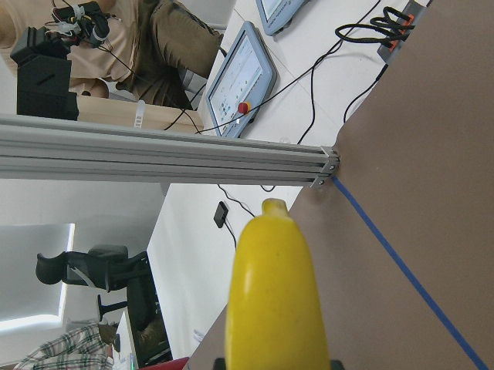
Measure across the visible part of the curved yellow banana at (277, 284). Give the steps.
Actual size ≈ 3.2 cm
Edge pixels: (231, 284), (315, 284)
Size in pixels = 315 − 231 = 84 px
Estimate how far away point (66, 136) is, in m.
0.354
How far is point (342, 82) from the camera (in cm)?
70.9
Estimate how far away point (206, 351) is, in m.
0.957
